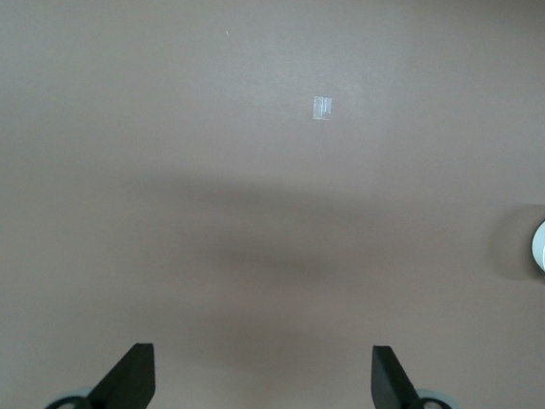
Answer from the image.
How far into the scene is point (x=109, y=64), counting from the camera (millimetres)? Its depth is about 521 mm.
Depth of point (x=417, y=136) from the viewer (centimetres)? It's 51.8 cm away.
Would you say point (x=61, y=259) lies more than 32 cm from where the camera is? yes
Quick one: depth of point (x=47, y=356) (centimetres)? The depth is 61.8 cm.
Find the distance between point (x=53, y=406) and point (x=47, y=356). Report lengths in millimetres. Estimated: 631 mm.
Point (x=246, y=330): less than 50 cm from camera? no
